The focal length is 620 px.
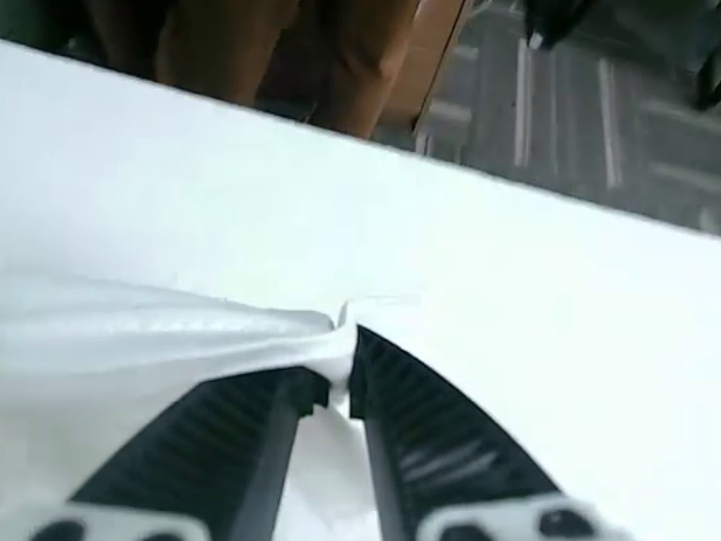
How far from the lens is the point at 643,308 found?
1.348 feet

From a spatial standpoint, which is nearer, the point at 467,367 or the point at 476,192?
the point at 467,367

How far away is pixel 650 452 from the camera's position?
1.186 feet

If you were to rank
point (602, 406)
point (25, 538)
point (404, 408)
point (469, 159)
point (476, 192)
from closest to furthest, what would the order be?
point (25, 538)
point (404, 408)
point (602, 406)
point (476, 192)
point (469, 159)

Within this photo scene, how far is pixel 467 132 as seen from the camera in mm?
1673

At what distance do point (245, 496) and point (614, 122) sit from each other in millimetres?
1928

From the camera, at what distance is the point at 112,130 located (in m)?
0.424

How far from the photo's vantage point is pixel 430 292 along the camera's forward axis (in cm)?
39.5

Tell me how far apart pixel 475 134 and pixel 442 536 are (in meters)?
1.672

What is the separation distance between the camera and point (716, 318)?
0.415m

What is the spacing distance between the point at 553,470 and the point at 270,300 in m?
0.190

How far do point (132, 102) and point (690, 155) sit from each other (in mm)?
1753

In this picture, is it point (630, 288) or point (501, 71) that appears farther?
point (501, 71)

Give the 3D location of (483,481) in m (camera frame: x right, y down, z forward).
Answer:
(0.017, 0.030, 0.088)

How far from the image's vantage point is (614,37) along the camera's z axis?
2011mm

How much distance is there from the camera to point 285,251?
15.56 inches

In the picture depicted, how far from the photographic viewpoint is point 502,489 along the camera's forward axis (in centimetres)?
8.6

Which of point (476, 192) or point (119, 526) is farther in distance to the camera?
point (476, 192)

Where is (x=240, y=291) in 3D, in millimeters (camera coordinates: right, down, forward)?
(-73, 12, 376)

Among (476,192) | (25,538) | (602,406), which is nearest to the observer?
(25,538)

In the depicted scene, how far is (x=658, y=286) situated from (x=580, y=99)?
1.572m

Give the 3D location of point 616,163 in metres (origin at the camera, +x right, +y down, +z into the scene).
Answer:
(0.710, -0.296, 1.698)

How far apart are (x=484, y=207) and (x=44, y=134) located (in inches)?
11.95
